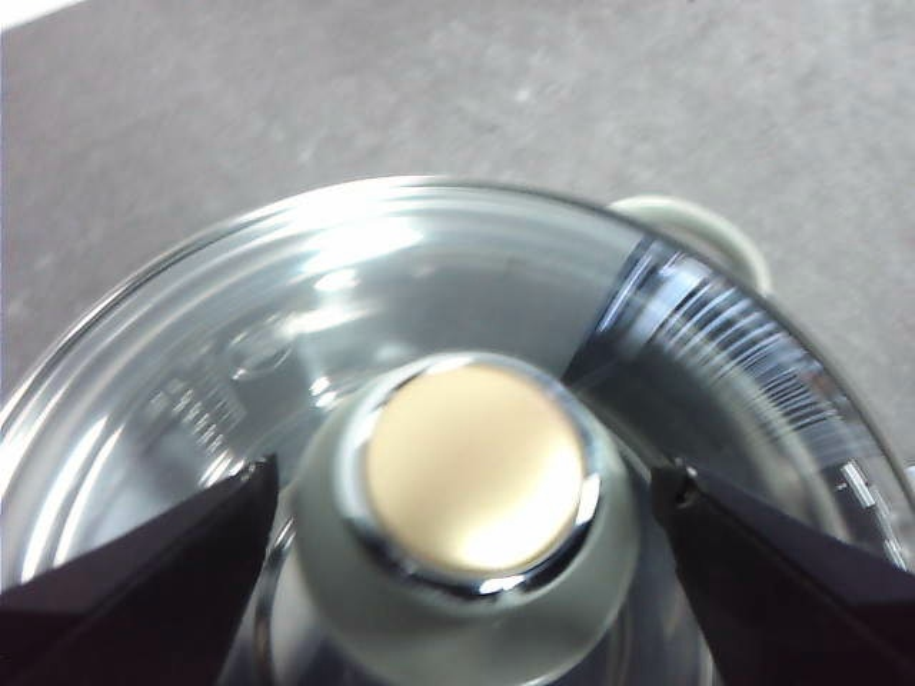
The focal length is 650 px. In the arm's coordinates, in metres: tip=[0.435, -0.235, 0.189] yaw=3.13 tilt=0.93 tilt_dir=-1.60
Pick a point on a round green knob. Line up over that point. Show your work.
Round green knob: pixel (472, 493)
Going straight down, the gripper lands at: (467, 474)
Offset right in the image ≈ 0.000 m
Offset up in the image ≈ -0.011 m
Image right, in the arm's axes = (cos(yaw), sin(yaw)) = (cos(3.13), sin(3.13)) = (-1.000, 0.012)
Image up, in the arm's axes = (-sin(yaw), cos(yaw)) = (-0.012, -1.000)
Move = offset right × image right + offset up × image up = 0.000 × (-1.000, 0.012) + (-0.011) × (-0.012, -1.000) = (0.000, 0.011) m
New position = tip + move = (0.435, -0.235) + (0.000, 0.011) = (0.435, -0.224) m
Distance to move = √(0.000² + 0.011²) = 0.011 m
Lined up before moving (within 0.02 m)? 0.011 < 0.02, so yes
